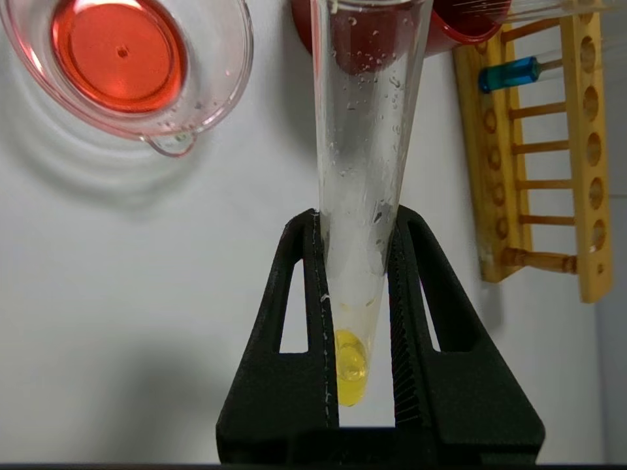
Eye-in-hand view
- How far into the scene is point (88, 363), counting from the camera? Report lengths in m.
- 0.188 meters
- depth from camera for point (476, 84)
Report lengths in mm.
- 316 millimeters
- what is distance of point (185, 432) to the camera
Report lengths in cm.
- 21.5 centimeters
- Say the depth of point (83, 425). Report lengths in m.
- 0.188 meters
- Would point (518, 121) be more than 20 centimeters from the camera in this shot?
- Yep
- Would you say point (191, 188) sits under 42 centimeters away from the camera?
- Yep
